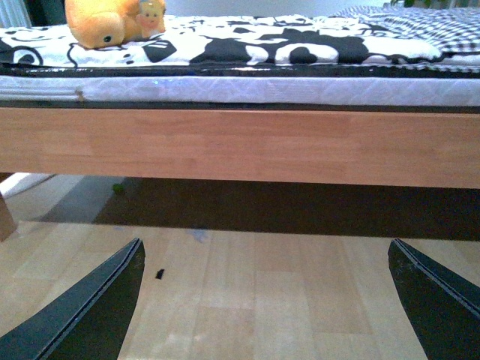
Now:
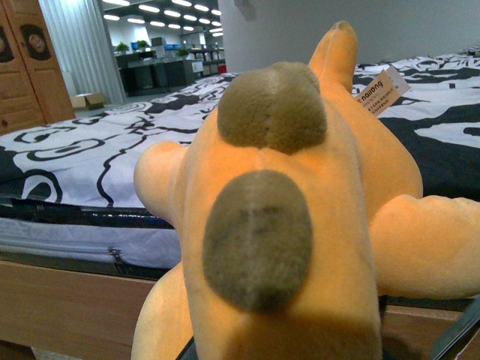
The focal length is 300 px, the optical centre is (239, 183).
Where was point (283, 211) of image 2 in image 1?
moved
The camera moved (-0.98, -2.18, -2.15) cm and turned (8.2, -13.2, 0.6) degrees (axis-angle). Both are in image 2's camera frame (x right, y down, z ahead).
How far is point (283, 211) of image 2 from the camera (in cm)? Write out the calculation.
Match in image 1: it moved, so can't triangulate
Depth ≈ 5.0 cm
